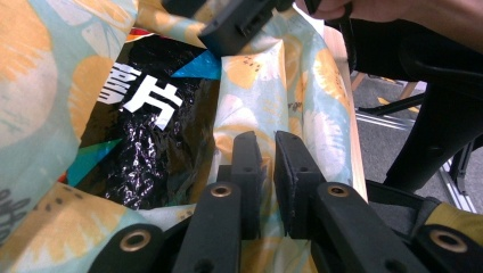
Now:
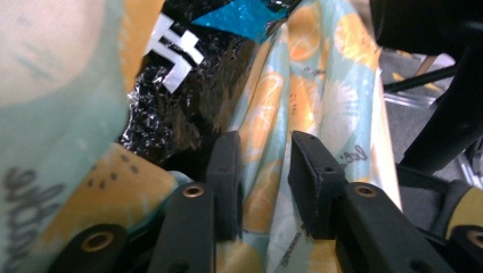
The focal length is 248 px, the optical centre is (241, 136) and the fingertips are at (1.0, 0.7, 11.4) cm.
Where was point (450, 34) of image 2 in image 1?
[409, 71]
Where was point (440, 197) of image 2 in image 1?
[415, 213]
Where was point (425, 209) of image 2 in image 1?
[401, 224]
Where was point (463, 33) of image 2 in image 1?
[418, 71]
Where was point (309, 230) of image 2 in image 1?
[287, 230]
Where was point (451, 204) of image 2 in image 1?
[422, 218]
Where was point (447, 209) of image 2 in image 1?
[418, 223]
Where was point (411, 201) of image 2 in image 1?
[389, 217]
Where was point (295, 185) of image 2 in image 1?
[278, 189]
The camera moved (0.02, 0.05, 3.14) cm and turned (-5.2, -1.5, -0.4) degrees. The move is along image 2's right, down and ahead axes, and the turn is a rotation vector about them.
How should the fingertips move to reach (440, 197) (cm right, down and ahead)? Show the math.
Same point in image 1: (415, 213)
Lens distortion: small
With the camera's turn undone = (415, 213) rotated by (5.2, 1.5, 0.4) degrees = (420, 191)
Parallax in x = 420 − 440 = -20 px
Pixels from centre = 420 − 241 = 179 px
Depth = (focal length × move right − pixels from centre × move ahead) / parallax = (248 × 0.02 − 179 × 3.14) / (-20) = (4.96 − 562.06) / (-20) = -557.1 / (-20) = 27.9 cm
Right of the camera ≈ 22.6 cm
Down from the camera ≈ 6.9 cm
From the fingertips = (right, down, depth) − fingertips = (22.6, 6.9, 27.9) − (1.0, 0.7, 11.4) = (21.6, 6.2, 16.5) cm
Between the fingers? no
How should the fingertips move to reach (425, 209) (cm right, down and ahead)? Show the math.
Same point in image 1: (401, 224)
Lens distortion: small
With the camera's turn undone = (401, 224) rotated by (5.2, 1.5, 0.4) degrees = (405, 202)
Parallax in x = 405 − 425 = -20 px
Pixels from centre = 405 − 241 = 164 px
Depth = (focal length × move right − pixels from centre × move ahead) / parallax = (248 × 0.02 − 164 × 3.14) / (-20) = (4.96 − 514.96) / (-20) = -510 / (-20) = 25.5 cm
Right of the camera ≈ 19.1 cm
Down from the camera ≈ 7.6 cm
From the fingertips = (right, down, depth) − fingertips = (19.1, 7.6, 25.5) − (1.0, 0.7, 11.4) = (18.1, 6.9, 14.1) cm
Between the fingers? no
